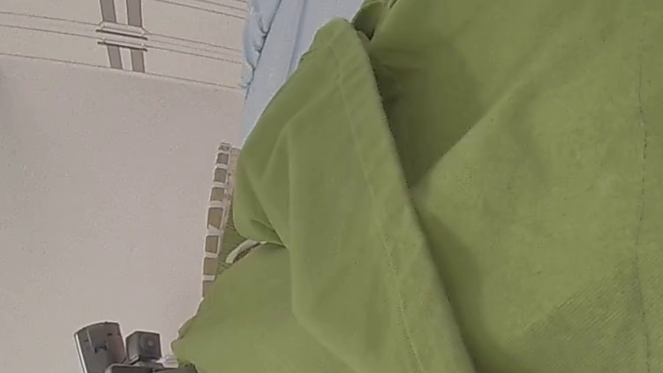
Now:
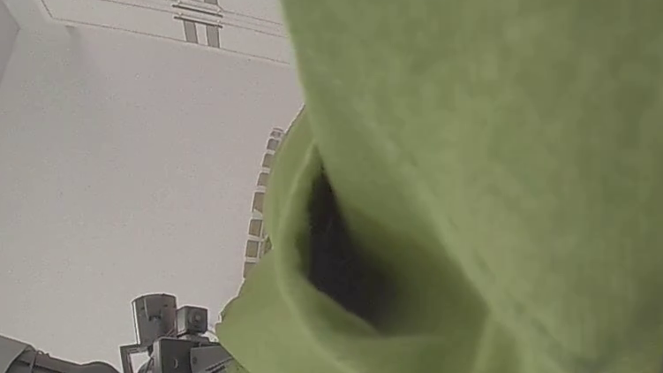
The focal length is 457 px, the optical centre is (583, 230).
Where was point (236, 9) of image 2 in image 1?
[161, 31]
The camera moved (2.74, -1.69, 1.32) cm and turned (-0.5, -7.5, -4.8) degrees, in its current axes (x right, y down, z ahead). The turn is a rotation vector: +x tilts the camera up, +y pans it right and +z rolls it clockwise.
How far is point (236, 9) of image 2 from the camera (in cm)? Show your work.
In image 1: (161, 31)
Lens distortion: too large to triangulate
Estimated depth ≈ 161.2 cm
